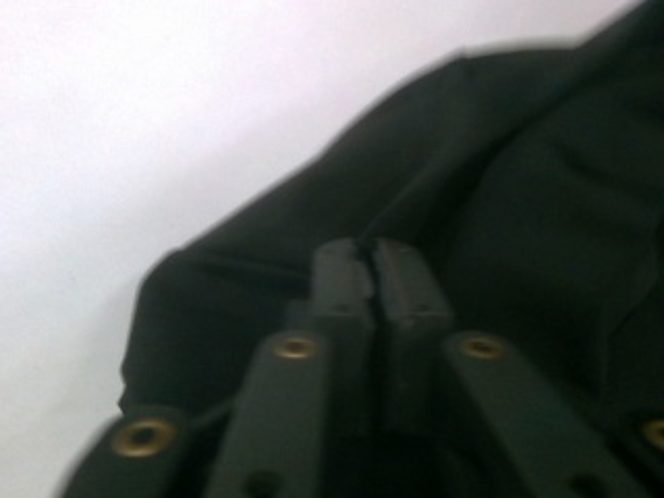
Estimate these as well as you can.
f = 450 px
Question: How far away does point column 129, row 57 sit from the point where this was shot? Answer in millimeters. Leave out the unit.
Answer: 211

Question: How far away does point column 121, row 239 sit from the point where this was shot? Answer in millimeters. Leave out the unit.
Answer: 157

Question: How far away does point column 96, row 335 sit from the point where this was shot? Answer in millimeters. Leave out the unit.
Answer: 138

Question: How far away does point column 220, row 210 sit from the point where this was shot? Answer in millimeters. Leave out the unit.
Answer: 167

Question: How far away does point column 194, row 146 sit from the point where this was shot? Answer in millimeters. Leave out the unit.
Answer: 183

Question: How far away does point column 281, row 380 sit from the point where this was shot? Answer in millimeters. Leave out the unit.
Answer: 64

